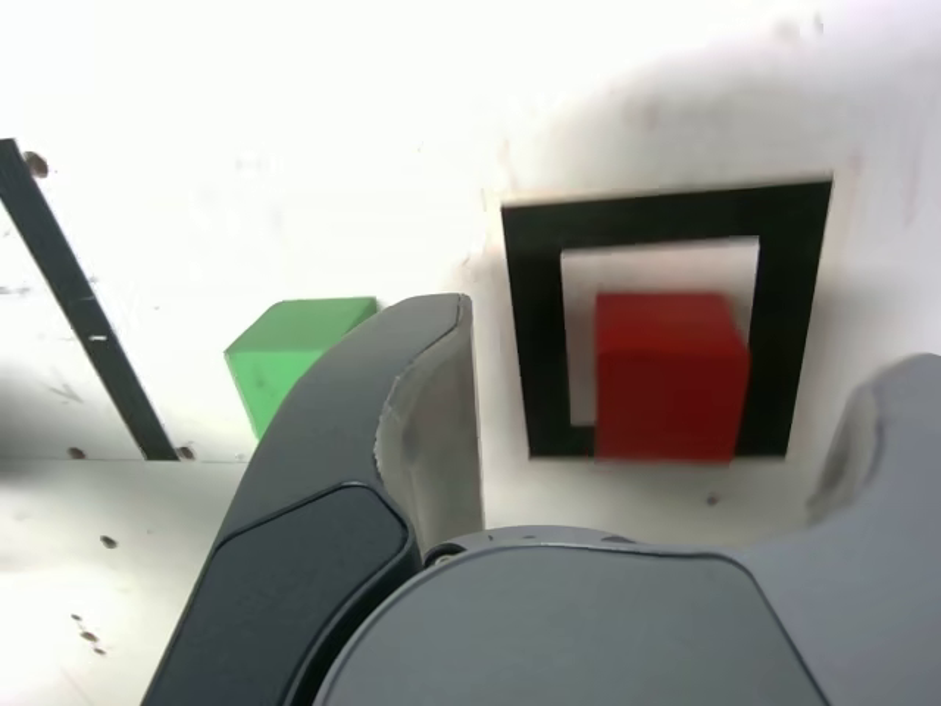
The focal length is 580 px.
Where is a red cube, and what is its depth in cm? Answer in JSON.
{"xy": [671, 352], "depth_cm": 15.8}
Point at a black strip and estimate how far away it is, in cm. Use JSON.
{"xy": [24, 202], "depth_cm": 21.6}
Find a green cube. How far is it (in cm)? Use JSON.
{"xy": [296, 331], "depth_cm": 19.2}
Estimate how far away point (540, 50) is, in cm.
16.1
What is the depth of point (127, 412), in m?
0.266
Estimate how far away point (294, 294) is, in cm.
21.7
